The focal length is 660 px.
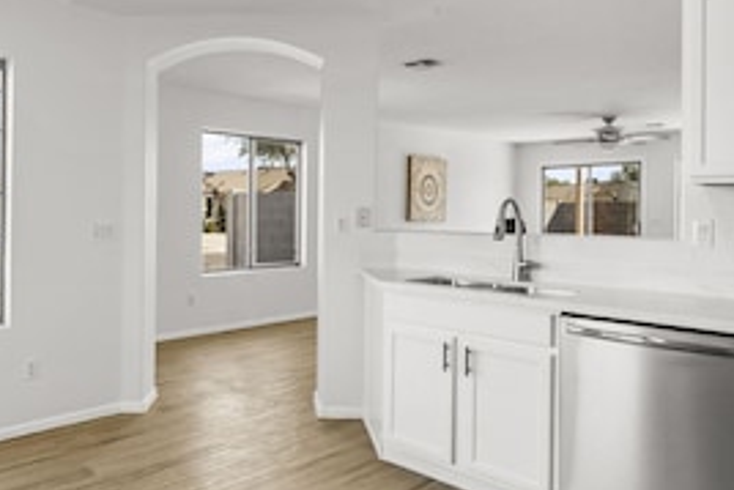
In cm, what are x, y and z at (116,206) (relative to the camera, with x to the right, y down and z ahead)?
(-170, -27, 412)

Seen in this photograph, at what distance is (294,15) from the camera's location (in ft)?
13.9

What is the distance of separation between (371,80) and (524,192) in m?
8.12

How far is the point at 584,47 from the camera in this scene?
5507 millimetres

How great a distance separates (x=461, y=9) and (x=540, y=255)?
1740 mm

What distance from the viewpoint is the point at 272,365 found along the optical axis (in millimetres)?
5705

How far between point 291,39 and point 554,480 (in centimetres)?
296

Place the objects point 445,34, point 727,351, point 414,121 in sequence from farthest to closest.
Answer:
point 414,121
point 445,34
point 727,351

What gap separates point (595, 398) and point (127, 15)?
347 centimetres

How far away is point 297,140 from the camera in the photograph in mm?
7865

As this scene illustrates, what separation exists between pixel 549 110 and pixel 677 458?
21.5ft

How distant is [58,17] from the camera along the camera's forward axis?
370 centimetres

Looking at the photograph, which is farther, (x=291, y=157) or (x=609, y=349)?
(x=291, y=157)

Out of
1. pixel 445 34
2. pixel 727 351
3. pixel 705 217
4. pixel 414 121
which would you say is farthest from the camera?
pixel 414 121

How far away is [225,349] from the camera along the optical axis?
6269 millimetres

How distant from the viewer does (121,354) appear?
13.8ft

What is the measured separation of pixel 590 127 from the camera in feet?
33.4

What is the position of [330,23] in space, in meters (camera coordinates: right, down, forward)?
(-0.29, -1.48, 4.29)

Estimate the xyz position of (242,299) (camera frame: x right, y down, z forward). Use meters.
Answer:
(-1.49, 0.60, 7.34)

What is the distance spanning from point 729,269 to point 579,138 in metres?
8.51

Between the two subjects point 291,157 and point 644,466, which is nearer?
point 644,466

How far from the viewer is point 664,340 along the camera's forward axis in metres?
2.66

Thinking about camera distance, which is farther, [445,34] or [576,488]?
[445,34]
